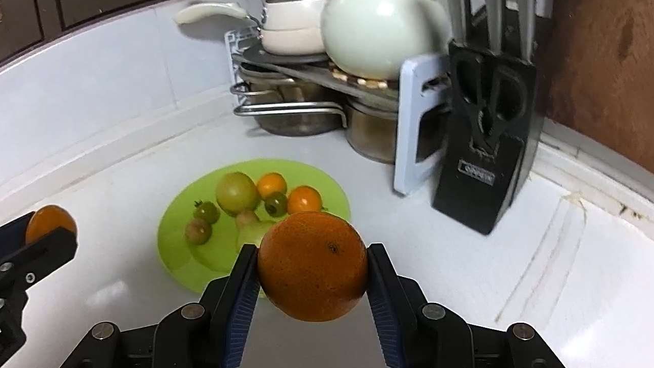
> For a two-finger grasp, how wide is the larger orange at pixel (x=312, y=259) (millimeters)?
Best guess: 37 mm.
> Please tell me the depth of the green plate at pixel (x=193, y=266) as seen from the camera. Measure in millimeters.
It's roughly 289 mm from the lens.
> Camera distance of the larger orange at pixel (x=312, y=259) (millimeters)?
Close to 99 mm.
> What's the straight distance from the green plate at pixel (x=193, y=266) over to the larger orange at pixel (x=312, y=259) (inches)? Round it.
approx 9 in
